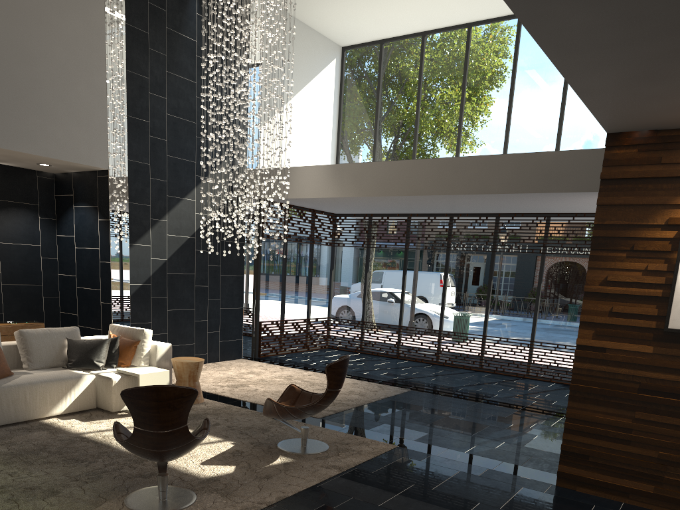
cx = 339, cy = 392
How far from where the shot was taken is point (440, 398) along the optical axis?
26.4ft

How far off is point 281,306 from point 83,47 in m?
5.12

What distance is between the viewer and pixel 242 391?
7702mm

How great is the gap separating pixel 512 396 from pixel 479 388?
25.2 inches

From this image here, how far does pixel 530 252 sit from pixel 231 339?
5.37 metres

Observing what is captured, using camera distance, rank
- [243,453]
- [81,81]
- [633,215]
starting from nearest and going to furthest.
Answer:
[633,215], [243,453], [81,81]

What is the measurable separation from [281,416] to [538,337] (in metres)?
6.23

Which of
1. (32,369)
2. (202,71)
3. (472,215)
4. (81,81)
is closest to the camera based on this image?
(32,369)

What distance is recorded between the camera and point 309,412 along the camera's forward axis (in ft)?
17.1

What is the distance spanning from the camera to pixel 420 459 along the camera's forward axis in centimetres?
534

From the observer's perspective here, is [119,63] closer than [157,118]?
Yes

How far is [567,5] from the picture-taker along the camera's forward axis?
235 centimetres

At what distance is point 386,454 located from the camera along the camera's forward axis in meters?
5.43

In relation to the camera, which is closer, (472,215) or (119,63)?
(119,63)

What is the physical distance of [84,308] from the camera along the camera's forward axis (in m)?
8.34

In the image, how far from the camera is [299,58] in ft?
33.7

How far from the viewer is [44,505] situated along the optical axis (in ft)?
12.8

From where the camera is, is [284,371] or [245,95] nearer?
[245,95]

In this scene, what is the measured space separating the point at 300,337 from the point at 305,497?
7601 millimetres

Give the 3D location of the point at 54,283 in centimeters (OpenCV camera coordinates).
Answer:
(-427, -162, 856)

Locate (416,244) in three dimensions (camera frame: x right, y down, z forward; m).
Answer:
(1.45, -2.83, 10.95)

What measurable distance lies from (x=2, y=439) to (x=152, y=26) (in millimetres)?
6024

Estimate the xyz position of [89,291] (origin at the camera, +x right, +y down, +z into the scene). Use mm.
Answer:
(-3583, -1443, 8206)
